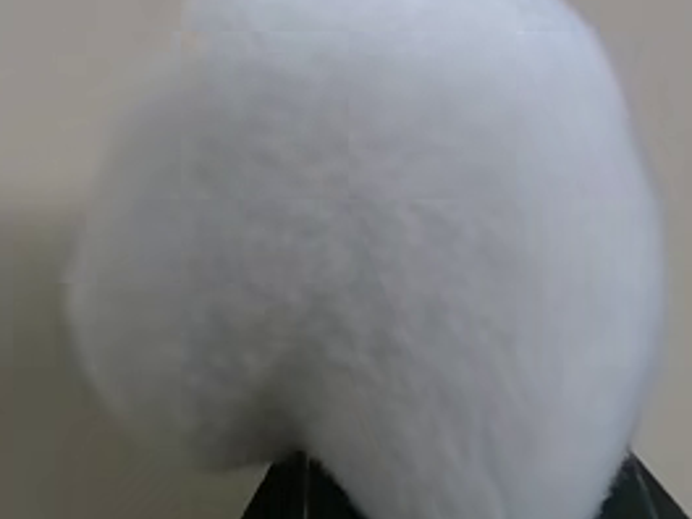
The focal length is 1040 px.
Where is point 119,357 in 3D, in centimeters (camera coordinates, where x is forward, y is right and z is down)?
(7.7, -1.7, 0.7)

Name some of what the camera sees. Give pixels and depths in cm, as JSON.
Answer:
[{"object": "white pom-pom", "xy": [370, 260], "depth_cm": 6.6}]

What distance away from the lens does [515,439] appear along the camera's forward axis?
2.47 inches

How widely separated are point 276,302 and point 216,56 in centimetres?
1.8

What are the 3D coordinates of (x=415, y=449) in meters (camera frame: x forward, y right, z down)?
(0.064, 0.004, 0.012)

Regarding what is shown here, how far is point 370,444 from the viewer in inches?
2.57

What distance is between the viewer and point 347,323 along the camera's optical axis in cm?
6.6

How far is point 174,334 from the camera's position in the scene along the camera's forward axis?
0.239ft

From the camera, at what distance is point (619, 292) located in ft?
0.217

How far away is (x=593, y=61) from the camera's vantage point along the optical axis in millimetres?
75

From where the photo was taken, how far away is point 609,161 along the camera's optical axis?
0.229ft

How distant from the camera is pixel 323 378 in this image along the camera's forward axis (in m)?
0.068

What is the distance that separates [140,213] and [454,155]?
23mm

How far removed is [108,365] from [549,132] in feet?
0.120

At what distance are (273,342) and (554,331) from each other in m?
0.019
